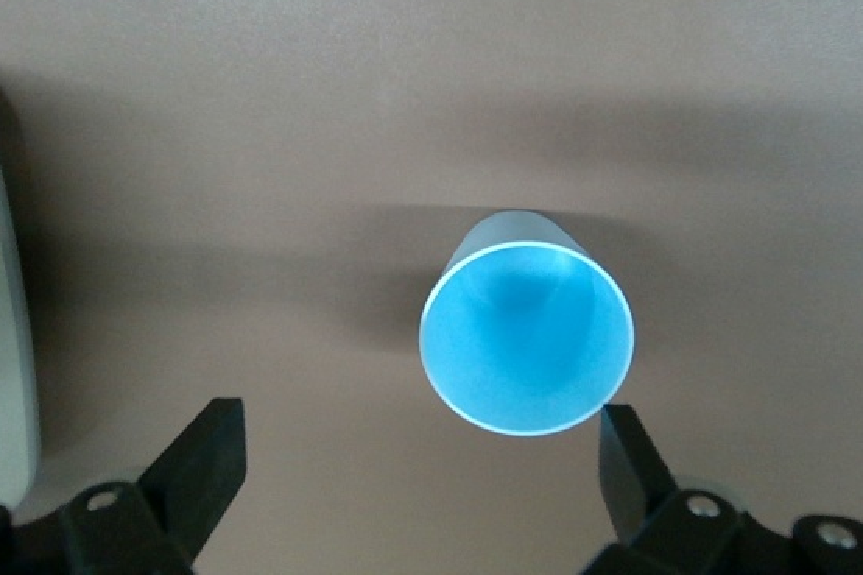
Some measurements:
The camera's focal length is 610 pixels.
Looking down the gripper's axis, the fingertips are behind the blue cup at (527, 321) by 0.131 metres.
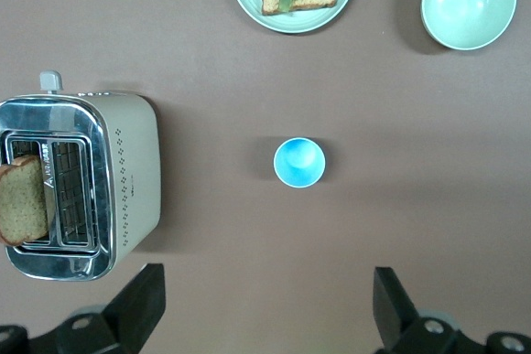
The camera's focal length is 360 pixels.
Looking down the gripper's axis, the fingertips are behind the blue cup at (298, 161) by 0.446 metres.
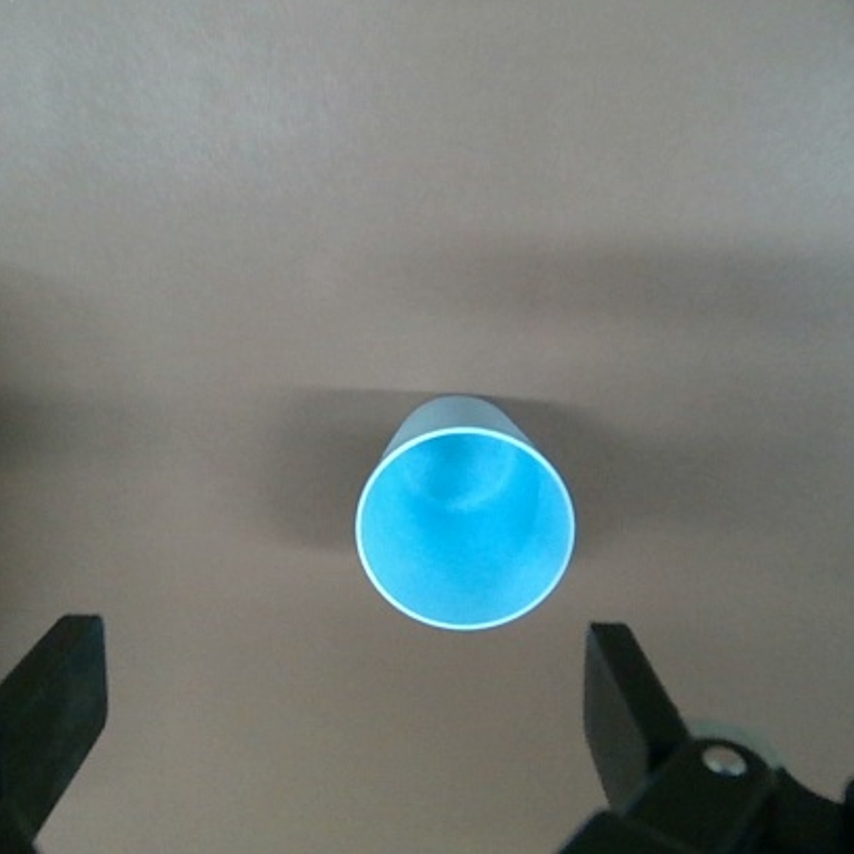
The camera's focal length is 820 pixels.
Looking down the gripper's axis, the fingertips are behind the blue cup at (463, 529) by 0.192 metres.
